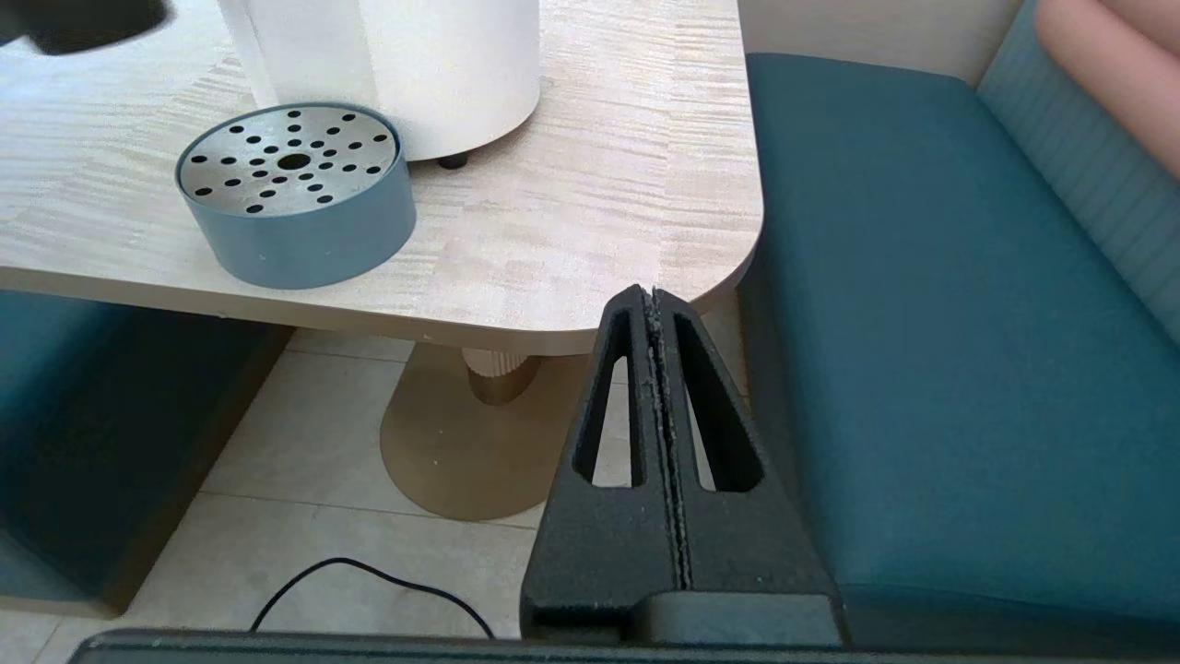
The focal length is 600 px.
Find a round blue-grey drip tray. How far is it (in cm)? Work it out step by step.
Position in the image: (292, 176)
Opposite edges: (199, 224), (406, 165)
Span in pixels = sqrt((406 - 199)^2 + (224 - 165)^2) = 215 px
Real span: about 11.2 cm
Distance = focal length * real span / span in pixels = 600 * 11.2 / 215 = 31.3 cm
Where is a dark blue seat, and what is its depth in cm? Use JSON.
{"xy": [964, 367], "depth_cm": 71.8}
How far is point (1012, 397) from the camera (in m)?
0.691
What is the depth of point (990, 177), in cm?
100.8
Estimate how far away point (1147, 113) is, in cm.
83.2
